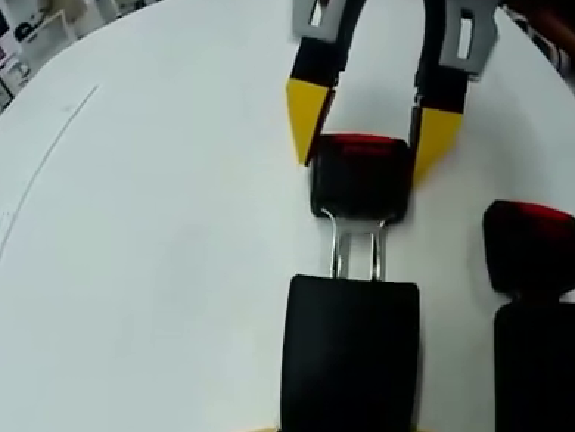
Now find how far the spot at pixel (199, 239) is from the spot at pixel (115, 348).
a) 4.2cm
b) 7.8cm
b

Taking depth into account, what's the distance between the spot at pixel (565, 214) and the spot at pixel (304, 42)?
a) 1.5cm
b) 3.4cm
c) 16.0cm
d) 7.3cm
c

Of the spot at pixel (199, 239) and the spot at pixel (304, 42), is the latter farther from the camera?
a) No
b) Yes
a

Can you tell how far the spot at pixel (323, 34) is from the camera?
a) 13.8cm
b) 26.0cm
c) 49.0cm
a

Distance, the spot at pixel (323, 34) to the spot at pixel (215, 28)?
a) 26.8cm
b) 12.8cm
a

checking depth order, the spot at pixel (115, 348) or the spot at pixel (565, 214) nearer the camera?
a) the spot at pixel (115, 348)
b) the spot at pixel (565, 214)
b

Is the spot at pixel (215, 28) less than 67cm away from where the picture was taken?
a) No
b) Yes
b

